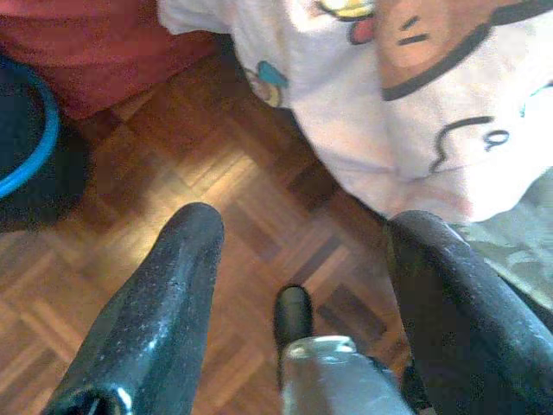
Question: Which sits in front relative to the camera, the parquet floor at x=174, y=189 or the spot at pixel x=490, y=98?
Answer: spot at pixel x=490, y=98

Question: Looking at this photo, is the spot at pixel x=456, y=154 farther from the camera than the spot at pixel x=25, y=290?
Answer: no

Question: How much distance separates the camera from the spot at pixel x=522, y=156? (in m) Leave out the unit.
Answer: 0.202

Question: From where this photo was taken, how far away is the spot at pixel x=498, y=79? (in m) Leave out the unit.
Answer: 0.198

